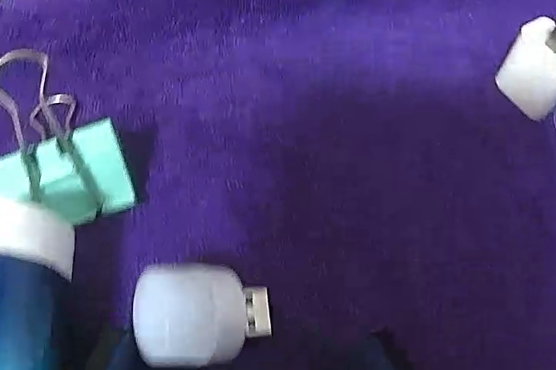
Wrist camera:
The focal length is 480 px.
1. width of the small frosted white cap at (x=187, y=307)? A rough figure will do. Don't use digits.
Three centimetres
2. Let me know the depth of the mint green binder clip. A rough figure will do. Don't use digits.
Thirteen centimetres
3. What's the length of the vector from the small frosted white cap at (x=187, y=307) to the mint green binder clip at (x=75, y=171)? A rough figure will do. Don't use digits.
Five centimetres
4. Report the depth value at the purple towel. A rough figure will do. Don't use digits.
Sixteen centimetres
